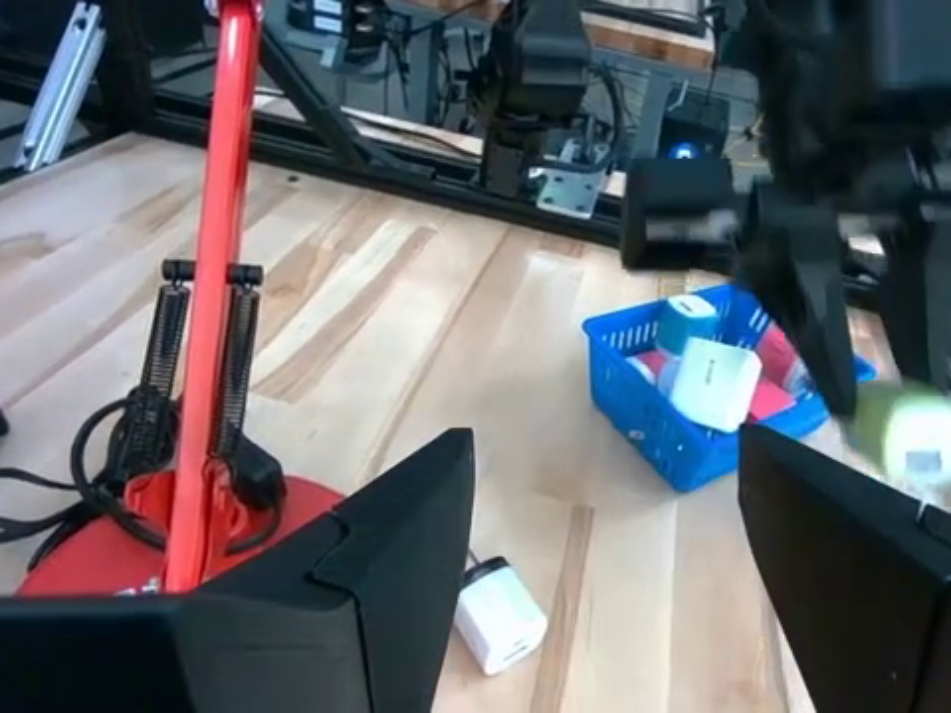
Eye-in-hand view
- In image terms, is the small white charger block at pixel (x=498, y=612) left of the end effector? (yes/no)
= yes
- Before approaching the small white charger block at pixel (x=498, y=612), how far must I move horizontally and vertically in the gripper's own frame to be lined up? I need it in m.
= 0.036 to the left, 0.136 down
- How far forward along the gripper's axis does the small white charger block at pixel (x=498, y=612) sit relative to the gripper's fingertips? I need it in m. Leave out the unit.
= 0.113
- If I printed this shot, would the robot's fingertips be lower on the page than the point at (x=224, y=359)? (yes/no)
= yes
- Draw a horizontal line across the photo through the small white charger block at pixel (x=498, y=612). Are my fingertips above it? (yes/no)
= yes
